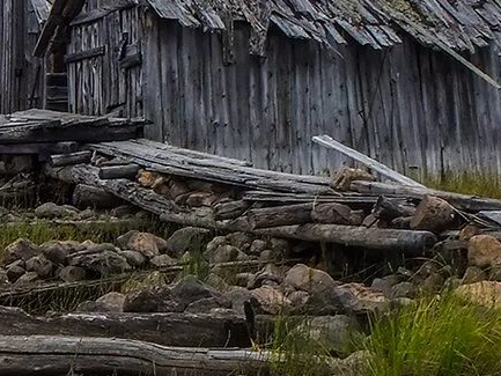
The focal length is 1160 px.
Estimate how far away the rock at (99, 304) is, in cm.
937.5
